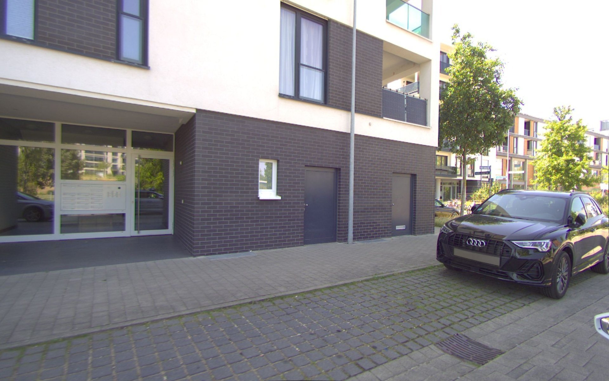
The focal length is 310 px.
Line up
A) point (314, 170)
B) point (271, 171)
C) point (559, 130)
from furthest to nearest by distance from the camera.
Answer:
point (559, 130), point (314, 170), point (271, 171)

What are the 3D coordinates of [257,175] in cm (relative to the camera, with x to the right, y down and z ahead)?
(-119, -41, 746)

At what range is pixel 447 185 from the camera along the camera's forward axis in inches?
1730

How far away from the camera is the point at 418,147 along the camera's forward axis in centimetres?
1060

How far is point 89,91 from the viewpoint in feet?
18.0

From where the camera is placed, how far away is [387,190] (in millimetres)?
9766

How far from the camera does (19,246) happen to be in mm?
6887

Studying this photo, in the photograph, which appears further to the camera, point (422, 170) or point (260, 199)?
point (422, 170)

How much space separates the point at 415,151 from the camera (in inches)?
413

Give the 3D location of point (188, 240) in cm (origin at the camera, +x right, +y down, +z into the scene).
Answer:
(-253, 98, 671)

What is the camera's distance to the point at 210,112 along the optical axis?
6701 millimetres

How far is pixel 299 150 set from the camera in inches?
312

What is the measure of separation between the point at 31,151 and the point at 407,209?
1407cm

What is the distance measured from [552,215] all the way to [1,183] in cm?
1464

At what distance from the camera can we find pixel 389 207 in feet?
32.5

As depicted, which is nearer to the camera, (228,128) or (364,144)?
(228,128)

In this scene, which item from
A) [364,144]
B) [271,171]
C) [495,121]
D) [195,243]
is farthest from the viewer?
[495,121]

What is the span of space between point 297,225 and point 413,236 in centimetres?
386

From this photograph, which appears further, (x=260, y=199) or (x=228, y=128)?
(x=260, y=199)

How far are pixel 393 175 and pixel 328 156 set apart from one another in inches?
112

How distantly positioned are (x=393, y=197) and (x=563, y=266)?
5.47m

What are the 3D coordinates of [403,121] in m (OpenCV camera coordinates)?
(3.16, -2.23, 10.17)

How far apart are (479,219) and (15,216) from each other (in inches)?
563
